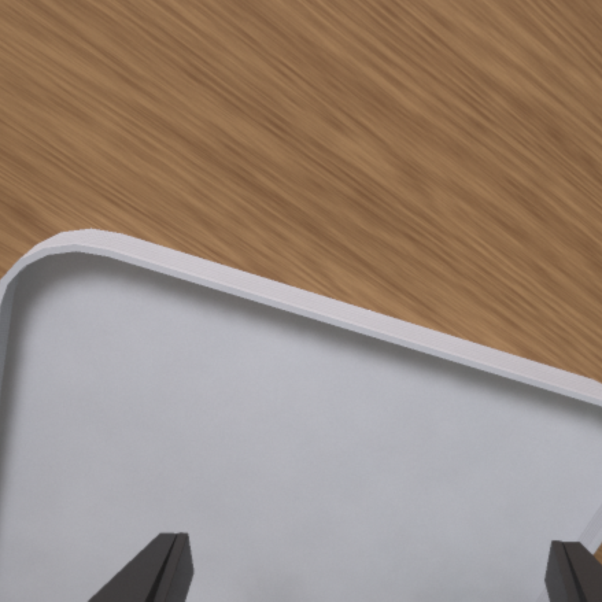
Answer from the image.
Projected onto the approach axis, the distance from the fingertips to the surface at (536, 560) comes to 6.2 cm.
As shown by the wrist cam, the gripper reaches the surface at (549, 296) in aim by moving up.
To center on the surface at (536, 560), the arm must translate right.
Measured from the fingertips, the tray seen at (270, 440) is 7.1 cm away.
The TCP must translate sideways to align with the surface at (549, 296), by 5.2 cm right.
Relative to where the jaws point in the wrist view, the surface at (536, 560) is 7.2 cm down.
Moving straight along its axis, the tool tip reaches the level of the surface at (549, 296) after 6.5 cm.
